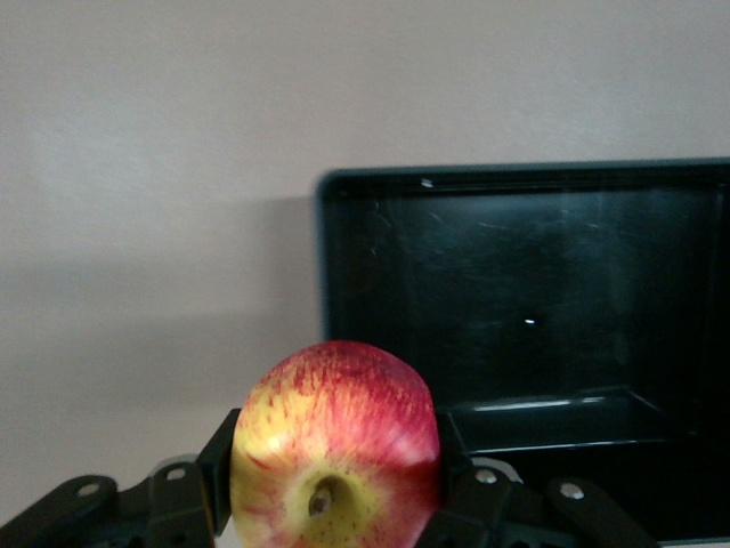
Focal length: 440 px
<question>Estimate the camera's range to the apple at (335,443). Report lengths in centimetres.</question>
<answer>12.5</answer>
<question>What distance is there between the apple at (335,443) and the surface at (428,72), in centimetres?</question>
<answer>27.9</answer>
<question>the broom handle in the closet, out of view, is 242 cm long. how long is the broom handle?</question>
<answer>the broom handle is 242 cm long.</answer>
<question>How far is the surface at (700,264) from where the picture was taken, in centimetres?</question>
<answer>35.0</answer>
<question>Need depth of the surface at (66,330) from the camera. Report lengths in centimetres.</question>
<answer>33.9</answer>
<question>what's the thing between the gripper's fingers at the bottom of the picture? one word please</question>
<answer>apple</answer>
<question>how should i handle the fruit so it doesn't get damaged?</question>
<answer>hold it gently but firmly, since squeezing too hard or dropping it could bruise it.</answer>
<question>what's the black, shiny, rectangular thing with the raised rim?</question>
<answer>it's an empty plastic bin or tray.</answer>
